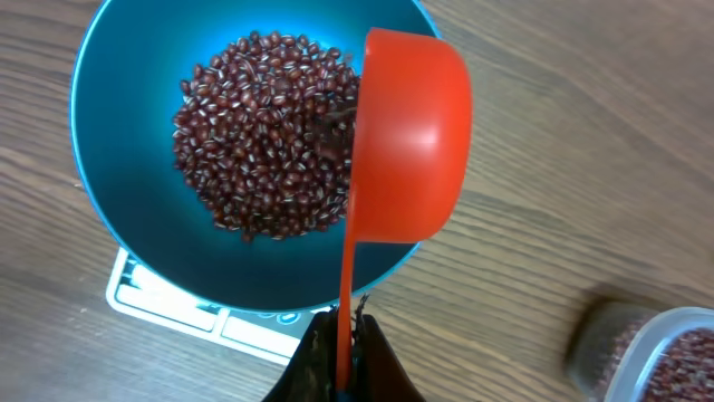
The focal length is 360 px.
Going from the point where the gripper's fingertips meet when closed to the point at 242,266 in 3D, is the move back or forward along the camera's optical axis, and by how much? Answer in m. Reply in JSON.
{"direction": "forward", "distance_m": 0.100}

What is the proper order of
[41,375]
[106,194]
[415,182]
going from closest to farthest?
[415,182]
[106,194]
[41,375]

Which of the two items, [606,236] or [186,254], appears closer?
[186,254]

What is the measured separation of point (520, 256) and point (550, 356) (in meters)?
0.093

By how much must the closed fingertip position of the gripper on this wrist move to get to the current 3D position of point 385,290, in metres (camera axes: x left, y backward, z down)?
(-0.024, -0.182, 0.035)

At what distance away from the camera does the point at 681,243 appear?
12.07 inches

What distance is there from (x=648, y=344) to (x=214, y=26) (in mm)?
323

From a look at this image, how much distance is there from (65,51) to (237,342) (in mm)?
224

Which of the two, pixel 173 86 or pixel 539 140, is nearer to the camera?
pixel 173 86

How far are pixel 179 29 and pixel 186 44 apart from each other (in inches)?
0.44

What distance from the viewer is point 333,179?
0.692 feet

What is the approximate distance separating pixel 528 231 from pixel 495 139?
7.9 cm

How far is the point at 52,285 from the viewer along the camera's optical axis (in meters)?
0.246

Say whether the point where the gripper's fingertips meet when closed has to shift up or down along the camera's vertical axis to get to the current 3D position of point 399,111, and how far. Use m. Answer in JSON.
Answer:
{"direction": "up", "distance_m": 0.058}

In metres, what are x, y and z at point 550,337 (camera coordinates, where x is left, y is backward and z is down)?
(-0.164, -0.299, 0.115)

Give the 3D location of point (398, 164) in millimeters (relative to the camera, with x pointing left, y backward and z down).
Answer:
(-12, -98, -9)

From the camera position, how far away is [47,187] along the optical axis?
0.240 meters

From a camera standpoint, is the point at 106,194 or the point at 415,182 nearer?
the point at 415,182

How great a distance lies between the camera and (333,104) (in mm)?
207

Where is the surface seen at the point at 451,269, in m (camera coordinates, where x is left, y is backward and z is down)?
(-0.076, -0.282, 0.055)

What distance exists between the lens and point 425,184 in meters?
0.099

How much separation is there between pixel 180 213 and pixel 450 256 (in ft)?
0.632

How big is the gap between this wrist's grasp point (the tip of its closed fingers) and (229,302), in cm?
8.8

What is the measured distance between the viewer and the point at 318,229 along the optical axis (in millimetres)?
219

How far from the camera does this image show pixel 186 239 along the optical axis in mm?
186

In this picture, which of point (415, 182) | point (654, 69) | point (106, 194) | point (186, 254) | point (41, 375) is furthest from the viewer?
point (654, 69)

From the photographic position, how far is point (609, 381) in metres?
0.243
